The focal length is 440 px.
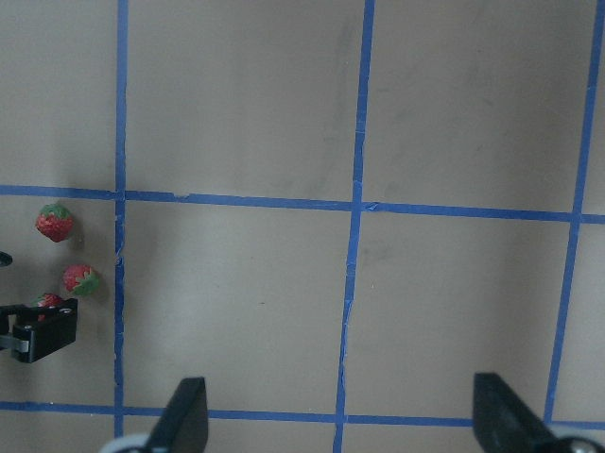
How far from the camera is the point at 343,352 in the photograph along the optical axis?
46.5cm

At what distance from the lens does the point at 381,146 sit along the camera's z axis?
0.439 meters

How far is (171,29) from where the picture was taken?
0.420m

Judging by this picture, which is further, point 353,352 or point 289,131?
point 353,352

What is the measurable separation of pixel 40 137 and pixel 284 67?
0.249 meters

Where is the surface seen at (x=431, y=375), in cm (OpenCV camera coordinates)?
(13.7, 15.8, 47.1)

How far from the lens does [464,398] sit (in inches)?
18.73

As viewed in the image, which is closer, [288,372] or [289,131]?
[289,131]

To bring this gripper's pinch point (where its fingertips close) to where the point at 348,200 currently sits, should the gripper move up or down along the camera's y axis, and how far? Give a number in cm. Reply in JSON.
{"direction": "up", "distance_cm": 8.6}

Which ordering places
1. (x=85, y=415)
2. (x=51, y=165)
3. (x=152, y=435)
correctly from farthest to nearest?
1. (x=85, y=415)
2. (x=51, y=165)
3. (x=152, y=435)

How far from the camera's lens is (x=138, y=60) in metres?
0.423

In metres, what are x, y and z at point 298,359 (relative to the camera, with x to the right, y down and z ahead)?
(-0.006, 0.139, 0.465)

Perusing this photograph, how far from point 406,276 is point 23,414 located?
43.2cm

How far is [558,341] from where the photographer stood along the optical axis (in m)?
0.470

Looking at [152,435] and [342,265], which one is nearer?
[152,435]

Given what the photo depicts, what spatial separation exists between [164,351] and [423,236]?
0.963ft

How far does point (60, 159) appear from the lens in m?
0.432

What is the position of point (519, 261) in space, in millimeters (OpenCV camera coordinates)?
(225, 35, 457)

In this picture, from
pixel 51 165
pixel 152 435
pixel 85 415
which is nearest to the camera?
pixel 152 435

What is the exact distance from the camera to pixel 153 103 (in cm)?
42.8

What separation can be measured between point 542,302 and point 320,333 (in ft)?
0.775

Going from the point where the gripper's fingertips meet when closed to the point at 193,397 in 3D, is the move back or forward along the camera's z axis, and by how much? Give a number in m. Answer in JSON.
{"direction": "back", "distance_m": 0.030}

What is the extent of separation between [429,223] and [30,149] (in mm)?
404

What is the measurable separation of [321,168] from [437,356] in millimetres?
234

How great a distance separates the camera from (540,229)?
45.4 centimetres

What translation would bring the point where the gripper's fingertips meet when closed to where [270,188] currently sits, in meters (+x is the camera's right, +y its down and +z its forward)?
(-0.045, -0.098, 0.281)

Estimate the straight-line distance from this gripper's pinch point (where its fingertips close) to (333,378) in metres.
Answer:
0.326
